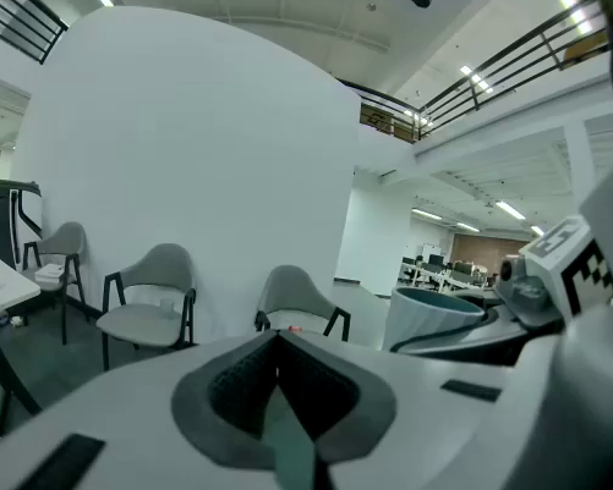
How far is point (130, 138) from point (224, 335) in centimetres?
151.7

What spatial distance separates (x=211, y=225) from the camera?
98.3 centimetres

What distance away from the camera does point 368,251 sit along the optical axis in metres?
4.27

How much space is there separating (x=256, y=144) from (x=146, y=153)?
74.1cm

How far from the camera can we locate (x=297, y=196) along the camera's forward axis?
1063 mm

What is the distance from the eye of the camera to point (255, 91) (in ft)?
3.01

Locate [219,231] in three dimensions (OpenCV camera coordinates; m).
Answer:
(-0.506, -0.078, 0.998)

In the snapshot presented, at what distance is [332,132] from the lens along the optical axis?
105.3cm

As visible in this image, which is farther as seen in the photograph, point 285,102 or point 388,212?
point 388,212

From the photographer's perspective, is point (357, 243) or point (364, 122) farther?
point (357, 243)

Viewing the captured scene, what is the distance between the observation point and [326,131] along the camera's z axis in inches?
41.12

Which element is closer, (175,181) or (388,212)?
(175,181)

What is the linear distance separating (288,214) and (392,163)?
9.964ft

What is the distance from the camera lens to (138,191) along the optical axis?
33.78 inches

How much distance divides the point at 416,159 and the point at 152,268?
3847mm

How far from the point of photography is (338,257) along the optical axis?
1165 millimetres

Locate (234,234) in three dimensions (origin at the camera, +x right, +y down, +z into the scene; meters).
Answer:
(-0.419, -0.064, 1.017)

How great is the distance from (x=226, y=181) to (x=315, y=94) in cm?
80.1

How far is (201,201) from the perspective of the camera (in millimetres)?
953

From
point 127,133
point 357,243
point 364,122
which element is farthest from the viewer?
point 357,243

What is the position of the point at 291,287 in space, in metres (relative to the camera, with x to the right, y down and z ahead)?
(-0.082, 0.249, 1.055)

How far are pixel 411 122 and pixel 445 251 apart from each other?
13.611ft

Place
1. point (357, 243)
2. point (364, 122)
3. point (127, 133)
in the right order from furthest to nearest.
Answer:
point (357, 243), point (364, 122), point (127, 133)
